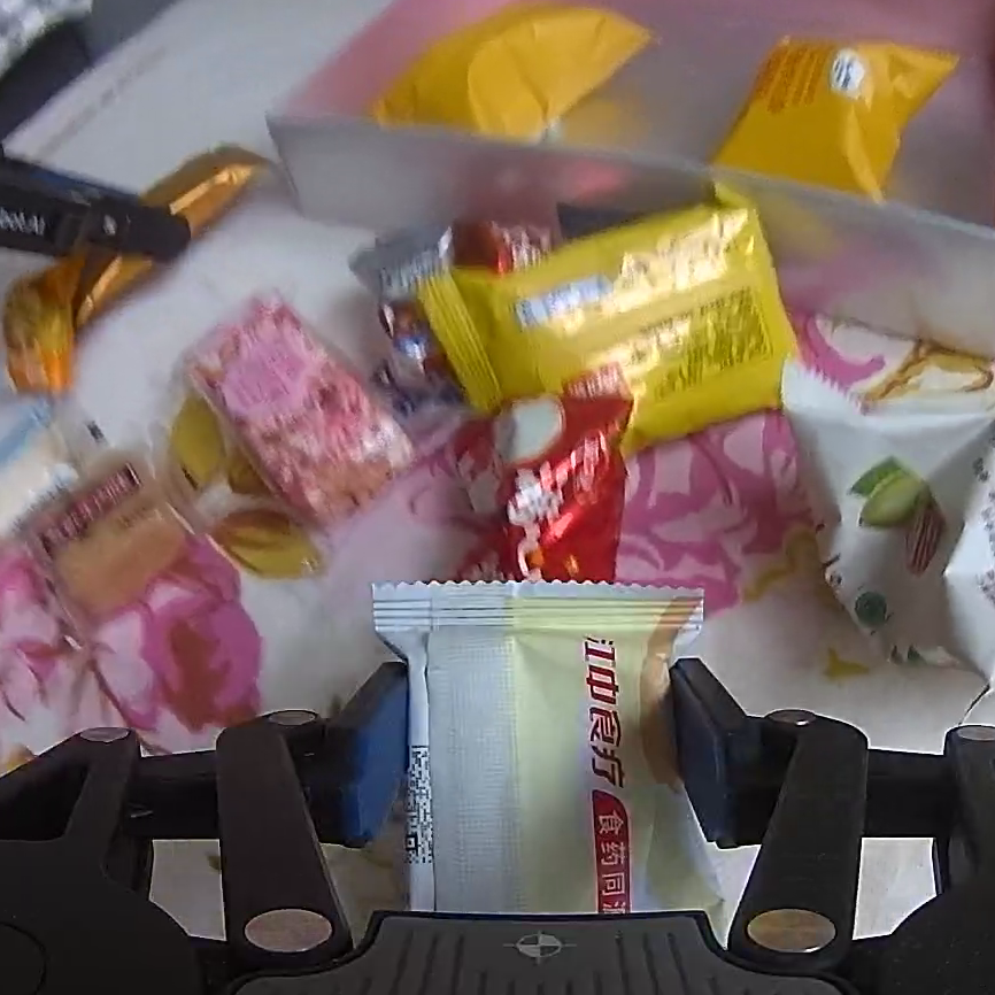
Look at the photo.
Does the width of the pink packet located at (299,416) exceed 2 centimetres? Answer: yes
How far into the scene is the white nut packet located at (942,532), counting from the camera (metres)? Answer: 0.15 metres
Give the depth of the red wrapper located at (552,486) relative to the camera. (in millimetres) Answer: 178 millimetres
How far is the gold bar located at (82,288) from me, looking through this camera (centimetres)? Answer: 27 centimetres
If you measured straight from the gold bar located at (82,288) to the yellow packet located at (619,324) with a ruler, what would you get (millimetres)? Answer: 195 millimetres
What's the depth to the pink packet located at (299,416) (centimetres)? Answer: 22 centimetres
